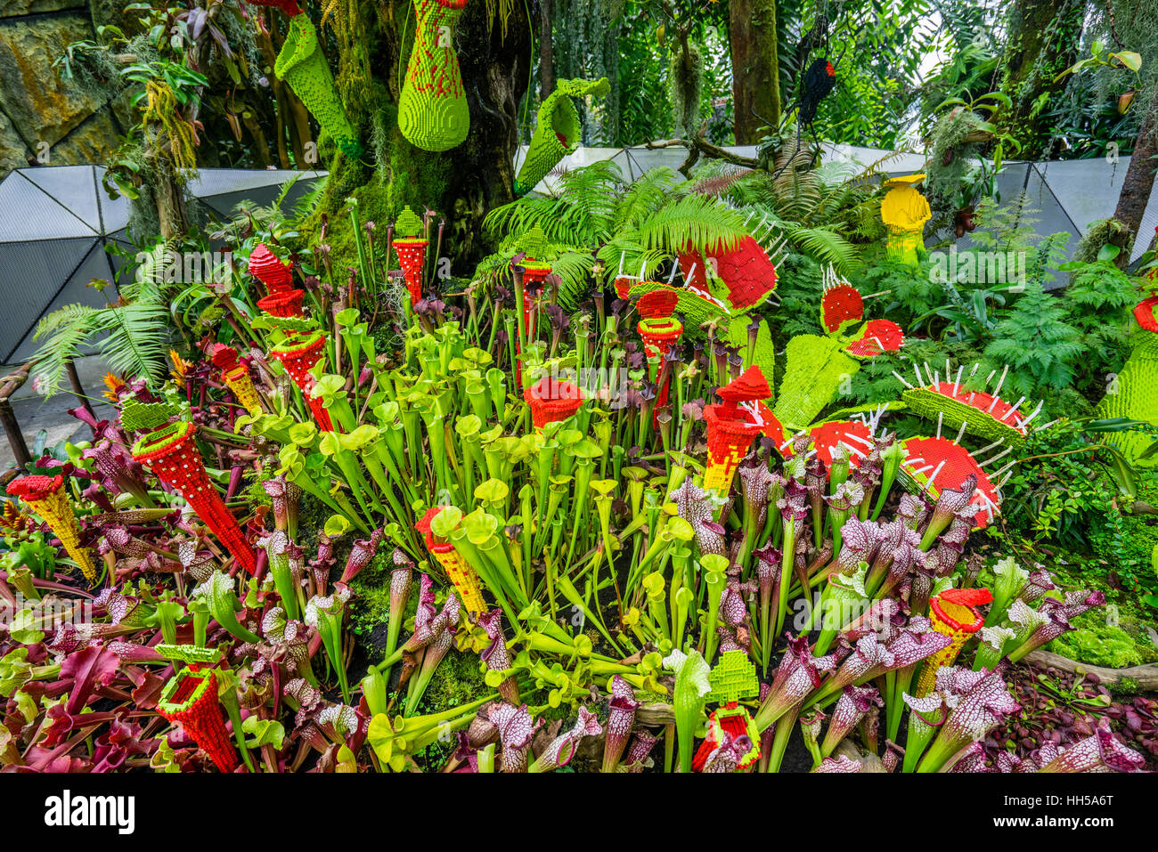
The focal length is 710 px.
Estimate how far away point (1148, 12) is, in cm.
250.1
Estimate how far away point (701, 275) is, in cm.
251.7
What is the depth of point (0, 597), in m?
1.76
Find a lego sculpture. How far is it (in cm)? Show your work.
Position in the image: (313, 82)
Edge pixels: (289, 20), (350, 155)
Size in the image = √((350 − 289)² + (155 − 20)²) = 148 px
Real size ≈ 52.0 cm
Distance from the camera = focal length × real size / size in the image = 710 × 52.0 / 148 = 249.5 cm
